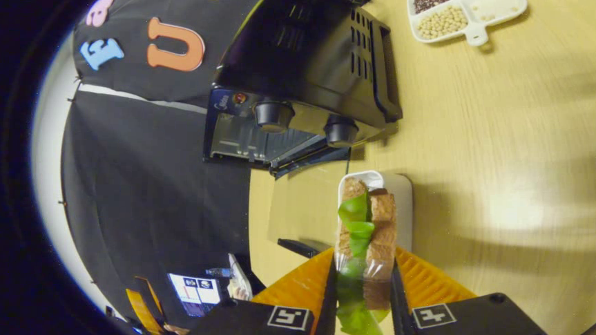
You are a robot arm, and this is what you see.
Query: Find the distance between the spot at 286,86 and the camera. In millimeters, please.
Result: 175
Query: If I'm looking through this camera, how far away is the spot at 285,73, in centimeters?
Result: 17.6
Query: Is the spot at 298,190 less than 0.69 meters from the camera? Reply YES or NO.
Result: YES
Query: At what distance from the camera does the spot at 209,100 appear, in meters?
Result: 0.178
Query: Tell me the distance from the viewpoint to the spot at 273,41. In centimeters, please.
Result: 17.6
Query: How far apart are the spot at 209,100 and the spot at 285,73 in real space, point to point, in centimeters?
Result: 7.1
